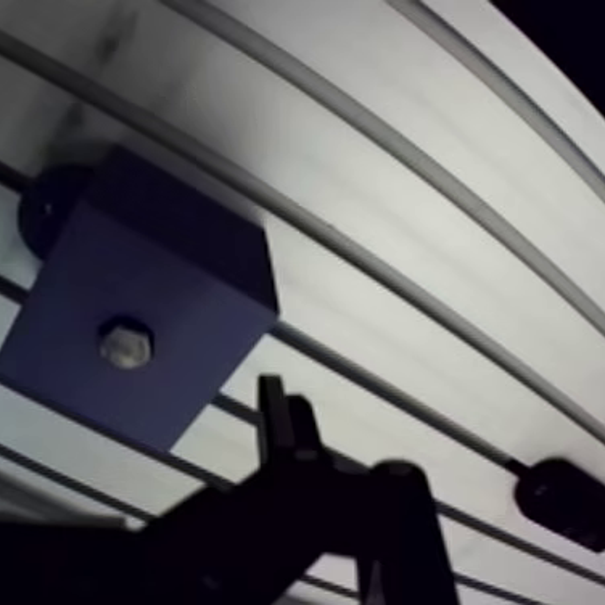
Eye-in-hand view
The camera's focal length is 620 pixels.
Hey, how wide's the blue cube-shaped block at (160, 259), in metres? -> Approximately 0.074m.
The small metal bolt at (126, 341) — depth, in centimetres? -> About 20.5cm from the camera.
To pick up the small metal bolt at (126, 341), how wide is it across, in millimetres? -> About 17mm.
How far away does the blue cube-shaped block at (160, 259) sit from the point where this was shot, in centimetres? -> The blue cube-shaped block at (160, 259) sits about 19.3cm away.
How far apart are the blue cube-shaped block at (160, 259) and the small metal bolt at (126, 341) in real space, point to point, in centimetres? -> Straight line: 3.1cm.
